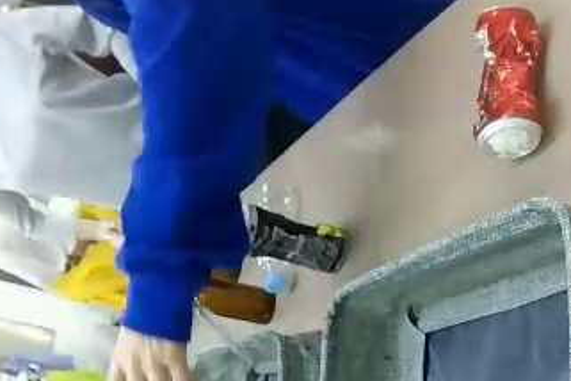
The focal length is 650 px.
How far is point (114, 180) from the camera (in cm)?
118.6
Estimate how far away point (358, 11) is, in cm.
79.9
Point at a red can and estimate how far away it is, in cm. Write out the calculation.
Position in the image: (509, 38)
Edge pixels: (481, 82), (538, 82)
Size in the image = 538 - 481 = 57 px
Real size ≈ 4.6 cm
Depth = focal length * real size / size in the image = 650 * 4.6 / 57 = 52.5 cm
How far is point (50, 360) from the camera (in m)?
5.363
